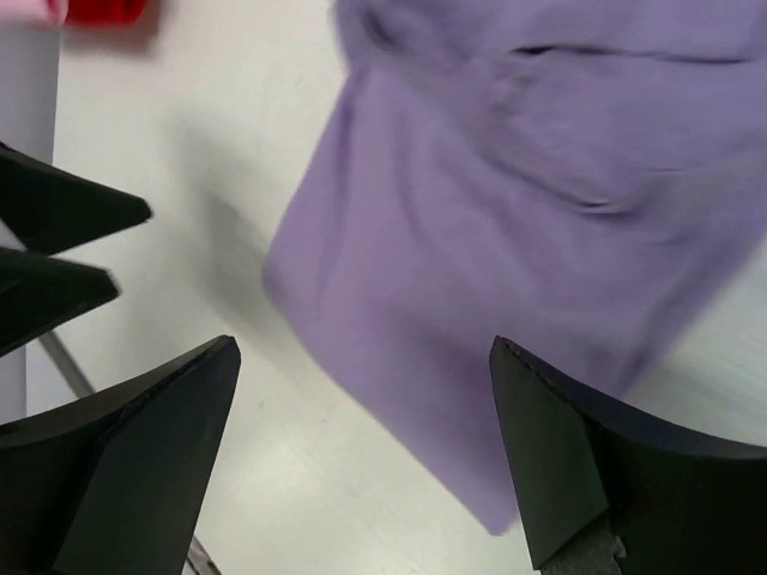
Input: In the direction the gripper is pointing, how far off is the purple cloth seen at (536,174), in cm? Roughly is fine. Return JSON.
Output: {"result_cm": 10}
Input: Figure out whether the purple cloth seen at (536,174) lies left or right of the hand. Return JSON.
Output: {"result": "right"}
